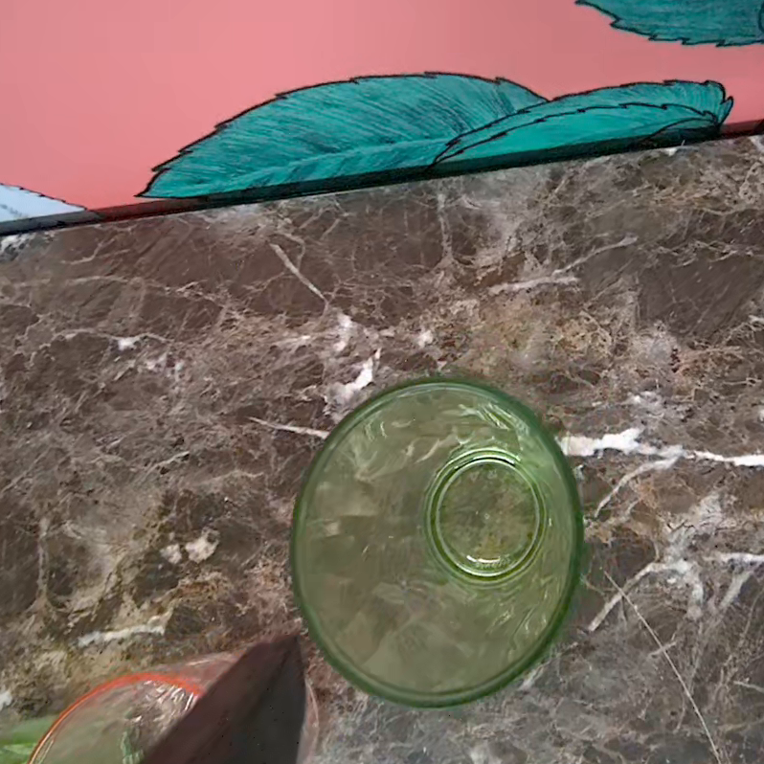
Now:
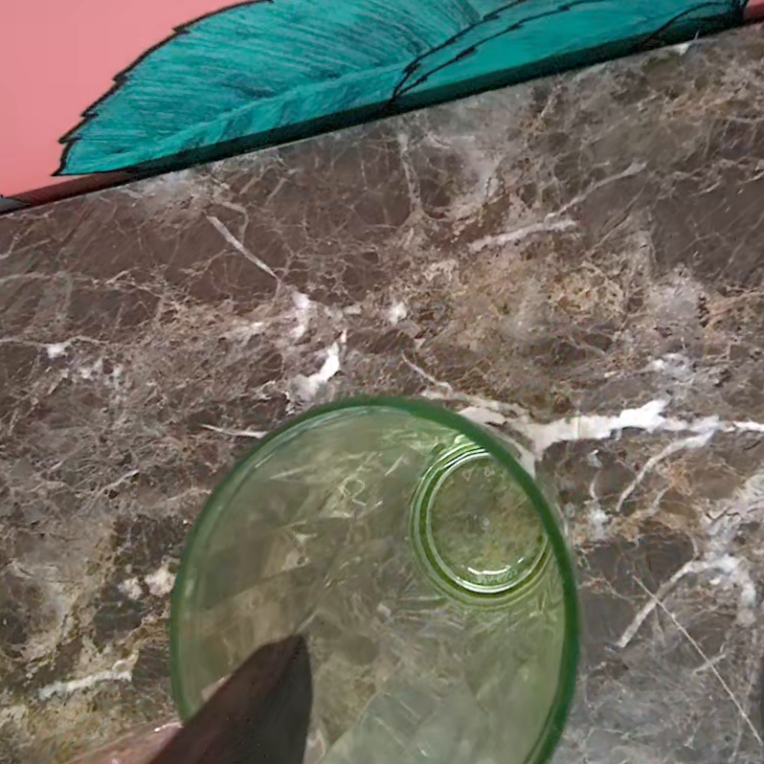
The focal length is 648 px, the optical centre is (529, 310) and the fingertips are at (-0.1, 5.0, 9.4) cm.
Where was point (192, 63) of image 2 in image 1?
[281, 121]
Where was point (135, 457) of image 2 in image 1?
[187, 440]
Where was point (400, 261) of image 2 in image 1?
[431, 296]
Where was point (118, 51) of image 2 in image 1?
[225, 106]
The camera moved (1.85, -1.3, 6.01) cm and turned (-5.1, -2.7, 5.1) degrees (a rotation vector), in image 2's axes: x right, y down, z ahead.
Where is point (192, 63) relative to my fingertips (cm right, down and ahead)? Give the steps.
Same point in image 1: (281, 121)
Lens distortion: small
With the camera's turn undone = (281, 121) rotated by (5.1, 2.7, -5.1) degrees = (290, 83)
Disparity in x = 290 − 192 = 98 px
Pixels from centre = 290 − 529 = -239 px
Depth = (focal length × move right − pixels from centre × move ahead) / disparity = (648 × 1.85 − (-239) × 6.01) / 98 = (1198.8 − (-1436.39)) / 98 = 2635.19 / 98 = 26.9 cm
Right of the camera ≈ -14.0 cm
Down from the camera ≈ -9.6 cm
From the fingertips = (right, down, depth) − fingertips = (-14.0, -9.6, 26.9) − (-0.1, 5.0, 9.4) = (-13.9, -14.6, 17.5) cm
Would closing now pinch that exact spot? no
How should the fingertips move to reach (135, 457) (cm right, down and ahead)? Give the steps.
Same point in image 1: (187, 440)
Lens distortion: small
With the camera's turn undone = (187, 440) rotated by (5.1, 2.7, -5.1) degrees = (240, 406)
Disparity in x = 240 − 135 = 105 px
Pixels from centre = 240 − 529 = -289 px
Depth = (focal length × move right − pixels from centre × move ahead) / disparity = (648 × 1.85 − (-289) × 6.01) / 105 = (1198.8 − (-1736.89)) / 105 = 2935.69 / 105 = 28.0 cm
Right of the camera ≈ -17.1 cm
Down from the camera ≈ 5.9 cm
From the fingertips = (right, down, depth) − fingertips = (-17.1, 5.9, 28.0) − (-0.1, 5.0, 9.4) = (-17.0, 0.9, 18.6) cm
Would closing now pinch that exact spot? no
